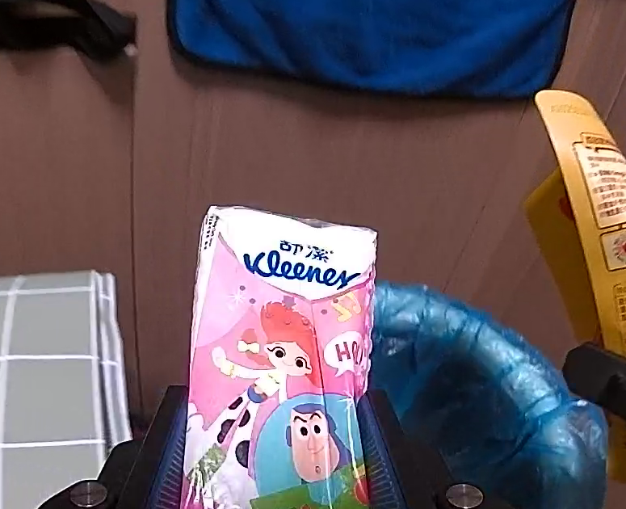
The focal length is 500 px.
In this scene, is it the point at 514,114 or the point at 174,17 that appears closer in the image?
the point at 174,17

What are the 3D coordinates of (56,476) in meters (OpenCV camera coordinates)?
(-0.108, 0.095, 0.176)

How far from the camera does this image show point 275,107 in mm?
400

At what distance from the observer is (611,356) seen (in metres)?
0.136

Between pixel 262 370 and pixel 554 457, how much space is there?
22.5cm

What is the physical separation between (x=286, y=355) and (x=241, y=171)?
33.9 centimetres

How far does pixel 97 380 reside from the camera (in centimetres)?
21.9

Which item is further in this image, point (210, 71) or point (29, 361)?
point (210, 71)

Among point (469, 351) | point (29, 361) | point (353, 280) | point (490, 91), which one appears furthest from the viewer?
point (490, 91)

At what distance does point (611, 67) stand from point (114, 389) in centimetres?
48.5

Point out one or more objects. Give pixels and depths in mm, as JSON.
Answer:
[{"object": "pink Kleenex tissue pack", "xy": [285, 395], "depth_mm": 107}, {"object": "blue plastic bag", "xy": [483, 379], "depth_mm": 302}, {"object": "grey grid-patterned cloth", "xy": [6, 371], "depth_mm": 205}]

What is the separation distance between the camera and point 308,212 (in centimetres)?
47.4

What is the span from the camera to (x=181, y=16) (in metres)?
0.326

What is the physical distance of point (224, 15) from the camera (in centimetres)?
33.1

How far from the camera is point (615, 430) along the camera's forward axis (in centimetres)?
14.1

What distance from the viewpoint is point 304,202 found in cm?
46.6

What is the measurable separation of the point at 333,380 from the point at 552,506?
20.0 centimetres

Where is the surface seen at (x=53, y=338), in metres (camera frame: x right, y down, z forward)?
(-0.133, 0.043, 0.229)
